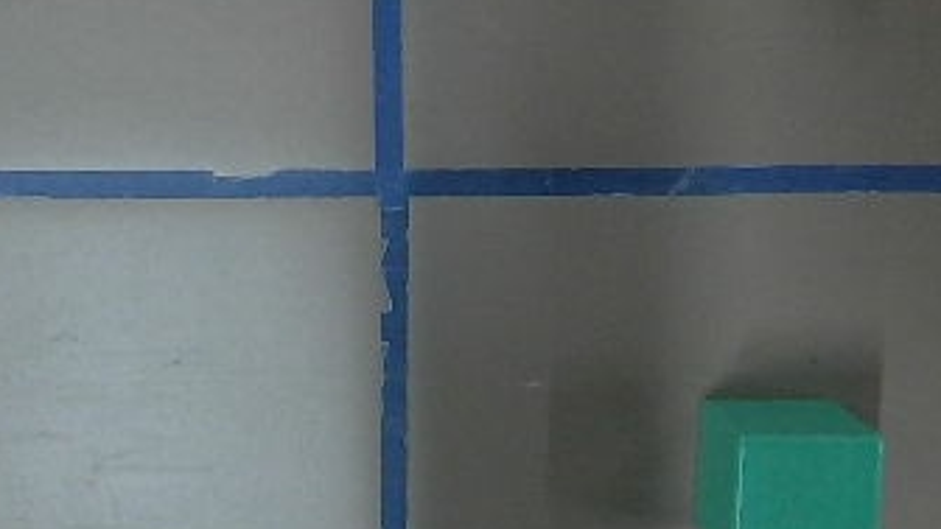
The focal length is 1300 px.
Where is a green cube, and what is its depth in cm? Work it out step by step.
Pixel: (791, 466)
Edges: (698, 487), (880, 487)
Size in pixels = 880 - 698 = 182 px
Physical size ~ 6.2 cm
Distance from the camera = focal length * physical size / size in pixels = 1300 * 6.2 / 182 = 44.3 cm
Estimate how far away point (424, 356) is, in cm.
46.9
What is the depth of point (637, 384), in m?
0.473
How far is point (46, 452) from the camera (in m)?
0.473
